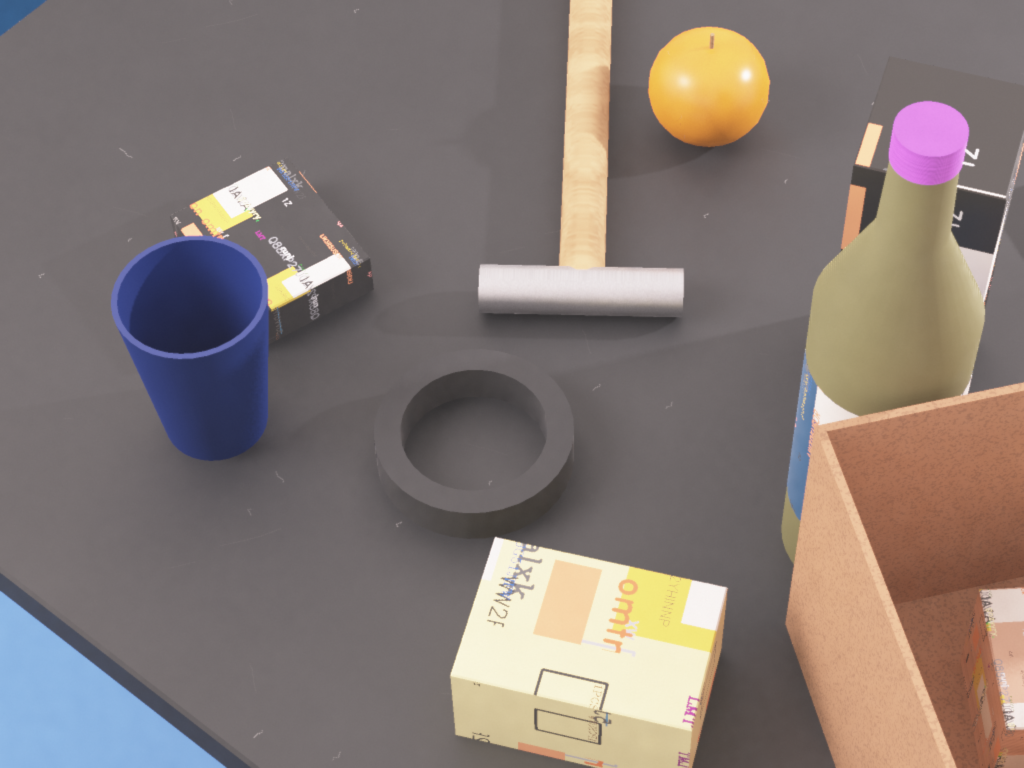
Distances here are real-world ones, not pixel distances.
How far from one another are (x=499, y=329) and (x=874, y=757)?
13.74 inches

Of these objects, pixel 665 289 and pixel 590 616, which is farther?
pixel 665 289

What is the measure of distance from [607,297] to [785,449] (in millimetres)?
127

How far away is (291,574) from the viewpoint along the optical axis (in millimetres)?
1152

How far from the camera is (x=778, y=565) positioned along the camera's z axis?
3.769 ft

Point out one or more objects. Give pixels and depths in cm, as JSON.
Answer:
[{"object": "hammer", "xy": [584, 206], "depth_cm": 125.9}]

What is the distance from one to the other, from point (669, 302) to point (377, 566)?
21.7cm

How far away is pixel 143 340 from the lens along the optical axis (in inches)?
45.88

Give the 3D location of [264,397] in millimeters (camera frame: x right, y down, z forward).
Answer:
(-128, 7, 1181)

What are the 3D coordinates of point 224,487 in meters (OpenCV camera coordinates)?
(-0.149, 0.054, 1.184)

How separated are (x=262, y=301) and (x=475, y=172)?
22.7 centimetres

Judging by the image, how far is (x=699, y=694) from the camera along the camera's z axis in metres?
1.040

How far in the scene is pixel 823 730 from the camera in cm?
109.3

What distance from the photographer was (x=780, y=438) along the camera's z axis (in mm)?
1195

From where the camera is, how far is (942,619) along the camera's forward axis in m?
1.125

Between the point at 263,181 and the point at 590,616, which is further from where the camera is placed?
the point at 263,181

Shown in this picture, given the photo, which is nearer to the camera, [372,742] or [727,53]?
[372,742]

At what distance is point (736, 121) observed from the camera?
1280 millimetres
